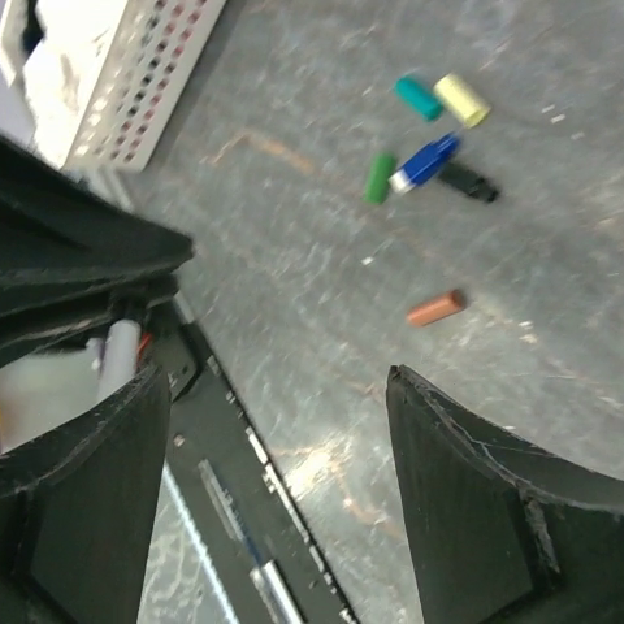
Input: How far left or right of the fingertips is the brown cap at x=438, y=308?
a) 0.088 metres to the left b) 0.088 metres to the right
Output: b)
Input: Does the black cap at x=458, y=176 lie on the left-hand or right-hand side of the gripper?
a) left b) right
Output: b)
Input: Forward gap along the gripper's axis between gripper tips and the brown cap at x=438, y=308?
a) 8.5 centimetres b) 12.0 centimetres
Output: b)
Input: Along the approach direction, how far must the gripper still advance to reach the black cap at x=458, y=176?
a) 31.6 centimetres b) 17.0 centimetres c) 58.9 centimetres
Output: b)
